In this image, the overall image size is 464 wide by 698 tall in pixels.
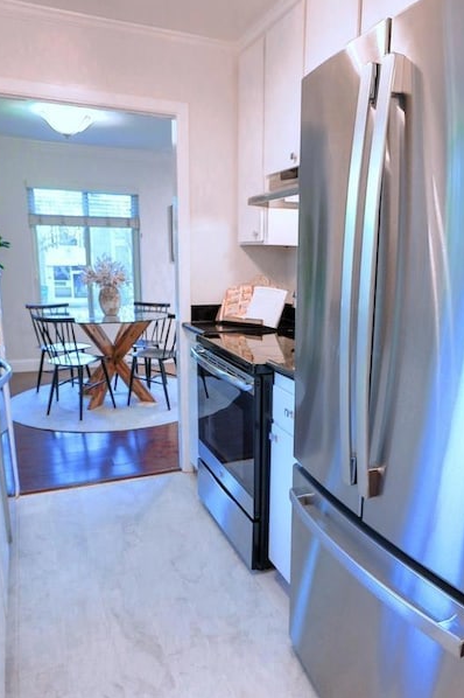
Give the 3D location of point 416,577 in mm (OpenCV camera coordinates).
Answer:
(395, 487, 1075)

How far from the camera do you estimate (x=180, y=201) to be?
10.3 feet

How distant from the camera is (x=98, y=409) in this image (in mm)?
4628

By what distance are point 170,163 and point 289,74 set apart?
167 inches

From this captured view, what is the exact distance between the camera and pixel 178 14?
9.01 feet

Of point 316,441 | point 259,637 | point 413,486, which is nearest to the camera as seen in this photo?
point 413,486

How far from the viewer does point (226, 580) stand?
2209 millimetres

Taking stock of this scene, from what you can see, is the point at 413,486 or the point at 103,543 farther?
the point at 103,543

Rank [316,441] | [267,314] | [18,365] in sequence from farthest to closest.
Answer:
[18,365] → [267,314] → [316,441]

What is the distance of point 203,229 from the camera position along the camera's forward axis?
320 centimetres

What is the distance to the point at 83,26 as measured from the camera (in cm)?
285

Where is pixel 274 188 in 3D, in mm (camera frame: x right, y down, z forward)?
(227, -813, 2771)

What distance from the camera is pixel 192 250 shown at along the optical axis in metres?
3.19

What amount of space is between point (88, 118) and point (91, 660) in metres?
3.79

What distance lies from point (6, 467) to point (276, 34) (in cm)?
253

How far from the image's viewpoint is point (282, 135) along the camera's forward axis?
2.60 meters

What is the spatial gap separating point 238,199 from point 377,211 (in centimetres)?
223

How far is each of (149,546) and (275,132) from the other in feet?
6.84

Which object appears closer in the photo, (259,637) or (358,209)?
(358,209)

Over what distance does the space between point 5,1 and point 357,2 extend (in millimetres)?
1704

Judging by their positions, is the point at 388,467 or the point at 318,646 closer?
the point at 388,467

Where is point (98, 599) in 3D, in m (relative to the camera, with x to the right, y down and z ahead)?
(-0.53, 1.00, 2.12)

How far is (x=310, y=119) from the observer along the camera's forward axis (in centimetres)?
142
